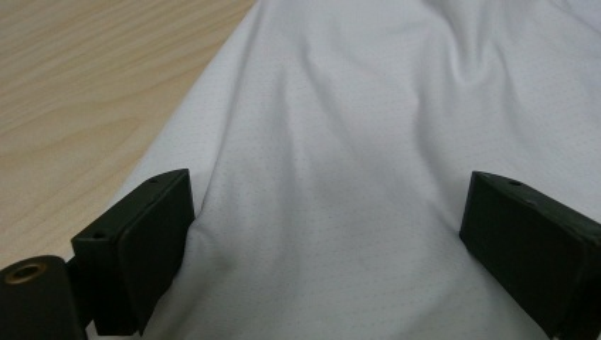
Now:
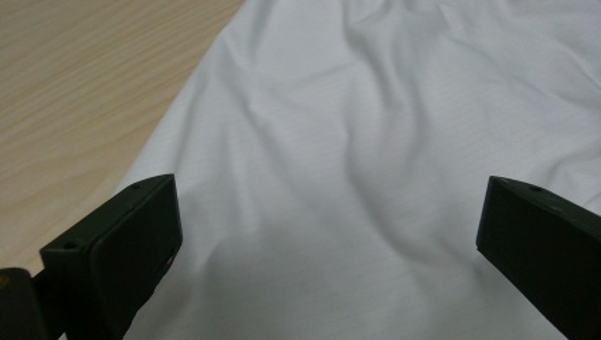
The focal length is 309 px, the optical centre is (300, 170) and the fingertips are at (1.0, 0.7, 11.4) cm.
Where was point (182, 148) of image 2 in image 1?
[231, 97]
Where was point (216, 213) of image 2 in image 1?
[269, 170]
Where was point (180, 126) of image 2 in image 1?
[230, 74]
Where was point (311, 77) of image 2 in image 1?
[379, 32]
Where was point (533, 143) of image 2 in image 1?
out of view
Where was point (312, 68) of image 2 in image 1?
[381, 23]
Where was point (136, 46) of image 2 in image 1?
out of view
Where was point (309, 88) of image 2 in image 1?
[377, 44]
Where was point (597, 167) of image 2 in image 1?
out of view
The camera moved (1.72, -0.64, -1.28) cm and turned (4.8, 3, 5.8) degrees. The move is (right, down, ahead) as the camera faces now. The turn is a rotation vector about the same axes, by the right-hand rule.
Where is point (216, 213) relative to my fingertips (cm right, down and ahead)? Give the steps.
In image 1: (269, 170)
Lens distortion: small
Corrected for the turn = (269, 170) rotated by (-4.8, -3, -5.8) degrees = (254, 200)
Parallax in x = 254 - 216 = 38 px
Pixels from centre = 254 - 300 = -46 px
Depth = (focal length * move right - pixels from centre * move ahead) / parallax = (309 * 1.72 - (-46) * (-1.28)) / 38 = (531.48 - 58.88) / 38 = 472.6 / 38 = 12.4 cm
Right of the camera = (x - centre x) * depth / focal length = (216 - 300) * 12.4 / 309 = -3.4 cm
Down from the camera = (y - centre y) * depth / focal length = (213 - 170) * 12.4 / 309 = 1.7 cm
From the fingertips = (right, down, depth) - fingertips = (-3.4, 1.7, 12.4) - (1.0, 0.7, 11.4) = (-4.4, 1.0, 1.0) cm
Between the fingers? maybe
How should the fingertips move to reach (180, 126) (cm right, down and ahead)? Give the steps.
In image 1: (230, 74)
Lens distortion: small
Corrected for the turn = (230, 74) rotated by (-4.8, -3, -5.8) degrees = (206, 109)
Parallax in x = 206 - 180 = 26 px
Pixels from centre = 206 - 300 = -94 px
Depth = (focal length * move right - pixels from centre * move ahead) / parallax = (309 * 1.72 - (-94) * (-1.28)) / 26 = (531.48 - 120.32) / 26 = 411.16 / 26 = 15.8 cm
Right of the camera = (x - centre x) * depth / focal length = (180 - 300) * 15.8 / 309 = -6.1 cm
Down from the camera = (y - centre y) * depth / focal length = (126 - 170) * 15.8 / 309 = -2.2 cm
From the fingertips = (right, down, depth) - fingertips = (-6.1, -2.2, 15.8) - (1.0, 0.7, 11.4) = (-7.1, -2.9, 4.4) cm
Between the fingers? no
